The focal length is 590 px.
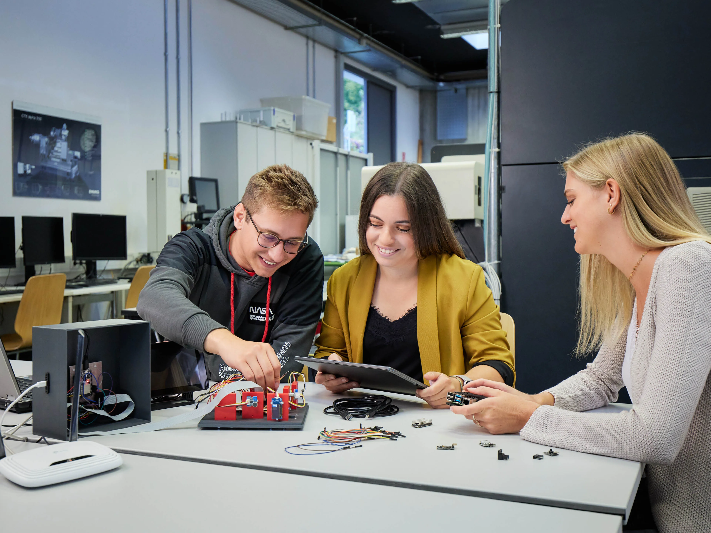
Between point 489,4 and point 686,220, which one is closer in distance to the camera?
point 686,220

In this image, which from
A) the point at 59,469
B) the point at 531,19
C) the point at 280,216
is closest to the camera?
the point at 59,469

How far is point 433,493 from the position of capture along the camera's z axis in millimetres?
943

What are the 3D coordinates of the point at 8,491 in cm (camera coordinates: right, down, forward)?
(-56, 36, 95)

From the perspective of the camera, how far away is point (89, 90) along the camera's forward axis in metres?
5.25

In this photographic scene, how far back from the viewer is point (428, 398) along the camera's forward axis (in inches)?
56.2

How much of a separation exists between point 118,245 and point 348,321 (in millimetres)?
4091

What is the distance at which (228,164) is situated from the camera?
633cm

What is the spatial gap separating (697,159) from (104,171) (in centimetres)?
481

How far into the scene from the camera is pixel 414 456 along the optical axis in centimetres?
110

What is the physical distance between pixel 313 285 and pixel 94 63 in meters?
4.45

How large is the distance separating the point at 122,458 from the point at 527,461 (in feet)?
2.46

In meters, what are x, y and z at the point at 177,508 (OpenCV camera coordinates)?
(-0.27, 0.37, 0.89)

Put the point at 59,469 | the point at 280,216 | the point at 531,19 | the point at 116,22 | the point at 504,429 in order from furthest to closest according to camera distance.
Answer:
the point at 116,22 → the point at 531,19 → the point at 280,216 → the point at 504,429 → the point at 59,469

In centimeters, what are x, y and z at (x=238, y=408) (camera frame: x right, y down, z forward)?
(-26, 32, 132)

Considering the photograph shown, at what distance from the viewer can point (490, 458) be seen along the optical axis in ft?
3.58

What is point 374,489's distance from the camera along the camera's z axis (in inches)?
37.7

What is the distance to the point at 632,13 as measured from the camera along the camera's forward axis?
247 cm

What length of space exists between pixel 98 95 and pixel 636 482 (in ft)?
18.1

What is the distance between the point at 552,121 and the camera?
2.64 m

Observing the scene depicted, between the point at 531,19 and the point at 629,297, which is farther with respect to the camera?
the point at 531,19

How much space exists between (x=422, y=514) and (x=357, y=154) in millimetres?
8148
